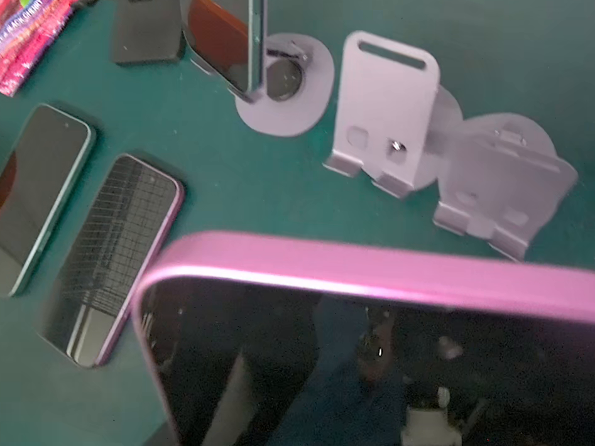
1. how far away is the spot at pixel (248, 186) from the camera in this shot
Reply in plain English.
Looks like 0.349 metres.
2. Give me the direct distance from the spot at pixel (62, 86) to the spot at pixel (20, 357). Reply in plain English.
The distance is about 0.219 metres.
3. How far into the scene is the spot at pixel (404, 105), counting from the camera? Reply in plain English.
0.230 metres.
4. What is the true 3D distance from the spot at pixel (404, 105) to the spot at pixel (174, 0)? Reply in plain English.
Close to 0.263 metres.
5. How far off is the spot at pixel (174, 0) from whoever took this picture? Reply in plain English.
It's about 0.389 metres away.
6. How far are the spot at pixel (66, 360) and the spot at pixel (248, 186) from each other? Reply in plain English.
Estimated: 0.190 metres.
7. From the camera, how far is the spot at pixel (87, 308)? Reply in plain English.
I'd estimate 0.385 metres.
8. Can you tell how far the spot at pixel (62, 86) is from the camera? Reply in plain English.
Maybe 0.433 metres.
